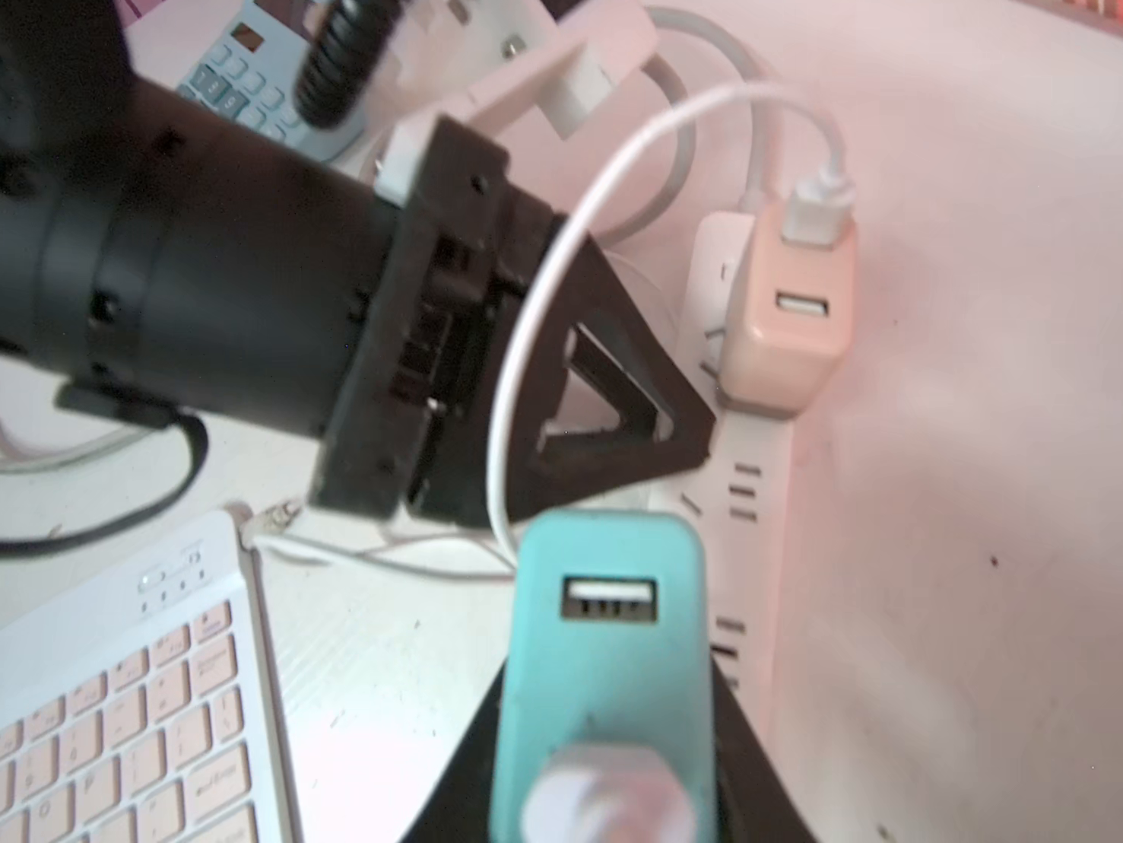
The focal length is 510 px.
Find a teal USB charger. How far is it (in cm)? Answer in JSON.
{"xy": [609, 673], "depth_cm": 7.0}
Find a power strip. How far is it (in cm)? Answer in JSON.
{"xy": [731, 498], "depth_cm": 15.1}
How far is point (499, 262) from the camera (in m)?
0.105
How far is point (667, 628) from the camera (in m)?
0.072
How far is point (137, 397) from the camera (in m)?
0.097
